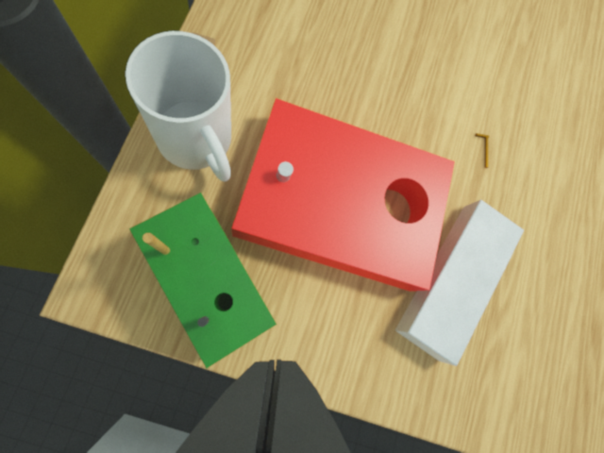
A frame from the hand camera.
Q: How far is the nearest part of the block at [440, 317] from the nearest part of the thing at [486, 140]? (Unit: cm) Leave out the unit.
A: 6
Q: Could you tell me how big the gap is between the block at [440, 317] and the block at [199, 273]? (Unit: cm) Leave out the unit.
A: 13
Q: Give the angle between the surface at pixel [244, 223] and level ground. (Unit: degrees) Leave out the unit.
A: 0
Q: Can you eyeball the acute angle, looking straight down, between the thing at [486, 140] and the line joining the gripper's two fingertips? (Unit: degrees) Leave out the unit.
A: 83
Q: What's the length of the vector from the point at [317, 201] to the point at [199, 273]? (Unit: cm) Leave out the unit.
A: 13
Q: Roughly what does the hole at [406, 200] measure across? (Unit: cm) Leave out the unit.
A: 5
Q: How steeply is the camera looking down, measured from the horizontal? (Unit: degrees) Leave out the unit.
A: 75
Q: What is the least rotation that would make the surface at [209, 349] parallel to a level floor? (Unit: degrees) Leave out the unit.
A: 0
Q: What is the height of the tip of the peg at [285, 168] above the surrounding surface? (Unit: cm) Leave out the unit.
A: 2
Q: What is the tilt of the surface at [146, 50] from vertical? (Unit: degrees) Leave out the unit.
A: 1
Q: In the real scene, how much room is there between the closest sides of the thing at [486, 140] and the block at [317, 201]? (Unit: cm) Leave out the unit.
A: 7
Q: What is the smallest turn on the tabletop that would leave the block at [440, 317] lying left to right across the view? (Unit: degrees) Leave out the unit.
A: 56
